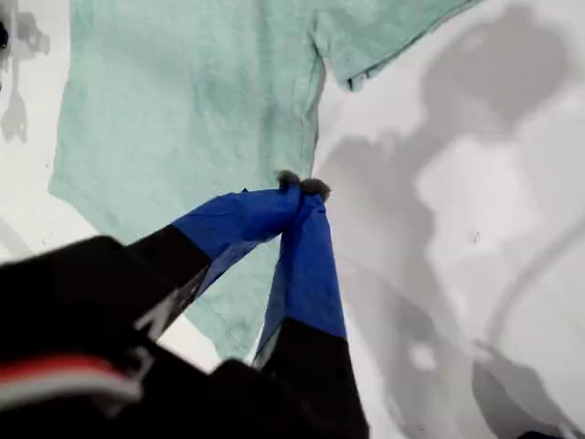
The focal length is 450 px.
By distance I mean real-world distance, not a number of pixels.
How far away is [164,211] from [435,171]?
8.60 inches

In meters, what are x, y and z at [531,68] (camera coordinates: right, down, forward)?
(0.114, -0.071, 0.213)

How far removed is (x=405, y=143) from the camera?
0.805ft

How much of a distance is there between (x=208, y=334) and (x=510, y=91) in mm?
258

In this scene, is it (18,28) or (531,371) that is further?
(18,28)

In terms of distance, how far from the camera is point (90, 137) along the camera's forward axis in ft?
1.344

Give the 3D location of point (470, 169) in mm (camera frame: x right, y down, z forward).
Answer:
(92, -25, 228)

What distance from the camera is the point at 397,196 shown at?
0.249m

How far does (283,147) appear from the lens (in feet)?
0.932

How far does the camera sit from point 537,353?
0.715 ft

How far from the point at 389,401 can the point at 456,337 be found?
0.059m

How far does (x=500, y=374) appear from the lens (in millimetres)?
227

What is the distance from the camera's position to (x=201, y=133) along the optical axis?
0.328 meters

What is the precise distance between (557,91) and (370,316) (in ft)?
0.491

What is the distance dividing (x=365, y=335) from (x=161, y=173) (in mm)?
203

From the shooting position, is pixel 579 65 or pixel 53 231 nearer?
pixel 579 65

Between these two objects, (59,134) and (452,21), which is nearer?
(452,21)

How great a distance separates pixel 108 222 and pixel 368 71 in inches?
10.67

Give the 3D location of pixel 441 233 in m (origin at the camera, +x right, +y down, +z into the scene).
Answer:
(0.080, 0.007, 0.238)

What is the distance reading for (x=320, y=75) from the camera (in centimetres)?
26.8

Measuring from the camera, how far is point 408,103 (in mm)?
243
